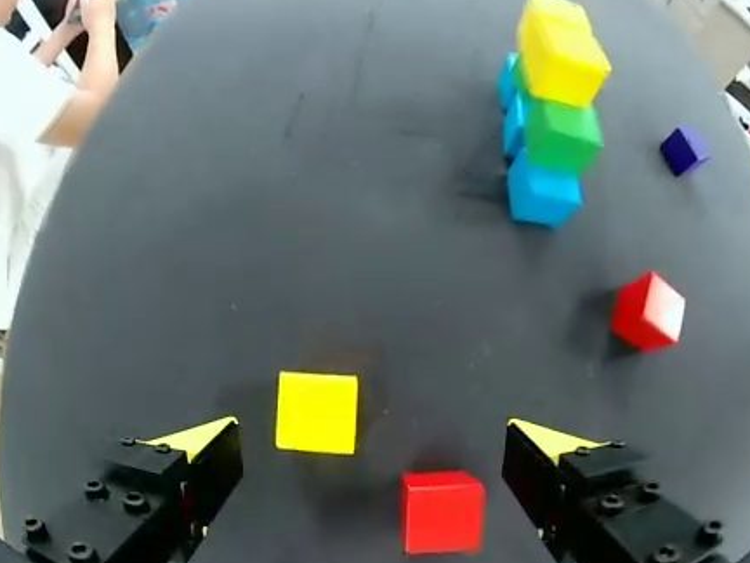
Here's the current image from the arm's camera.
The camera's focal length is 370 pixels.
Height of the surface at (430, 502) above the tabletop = 2.9 centimeters
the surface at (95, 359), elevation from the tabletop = 0.0 centimeters
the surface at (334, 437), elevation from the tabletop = 2.9 centimeters
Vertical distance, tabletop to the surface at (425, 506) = 2.9 centimeters
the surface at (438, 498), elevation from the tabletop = 2.9 centimeters
